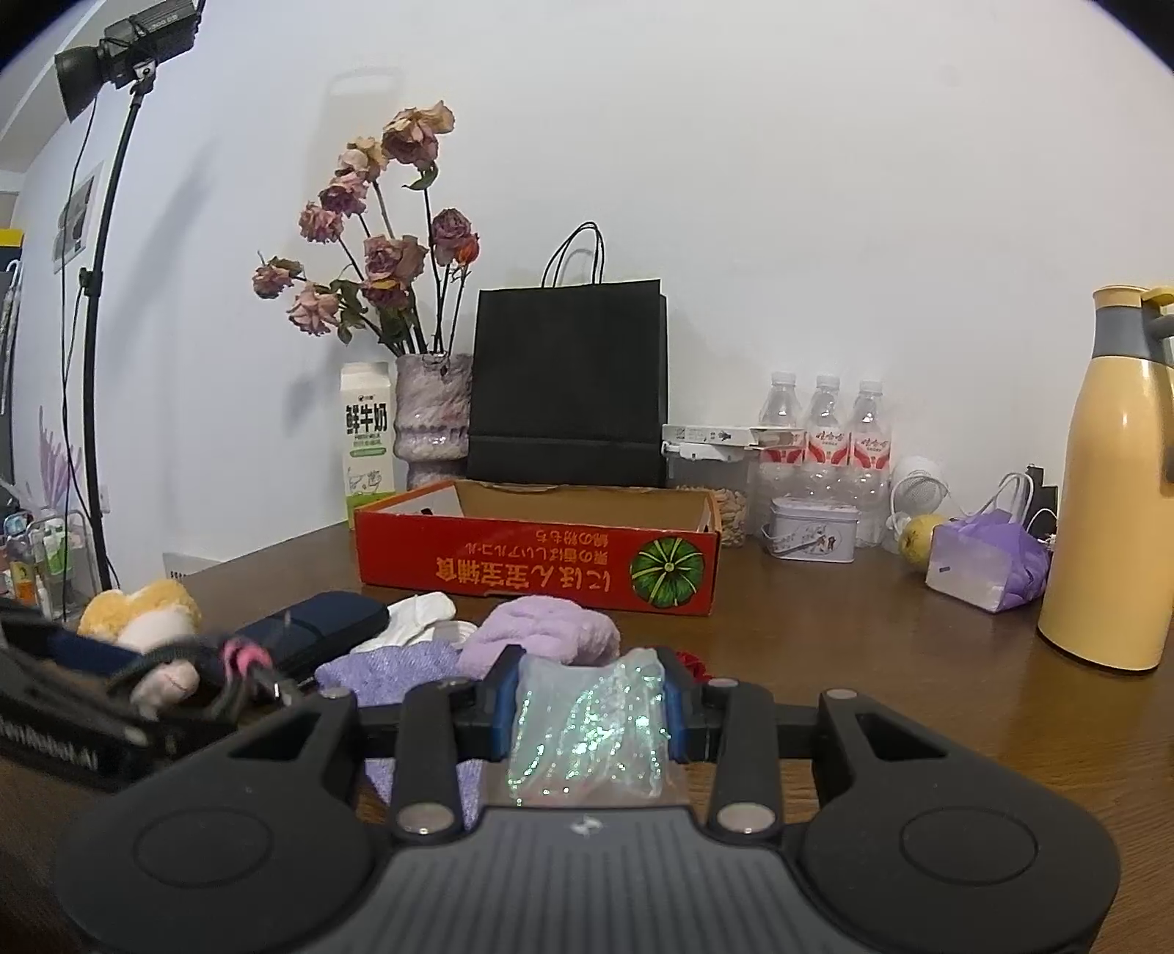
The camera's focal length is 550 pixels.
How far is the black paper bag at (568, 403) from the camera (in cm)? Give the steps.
Real span ≈ 25.5 cm
Edge pixels: (566, 483), (572, 286)
Span in the image = √((572 − 566)² + (483 − 286)²) = 197 px
Distance from the camera = focal length × real span / span in the image = 550 × 25.5 / 197 = 71.2 cm
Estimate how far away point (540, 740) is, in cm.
9.9
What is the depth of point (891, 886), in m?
0.04
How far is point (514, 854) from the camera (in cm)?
5.0
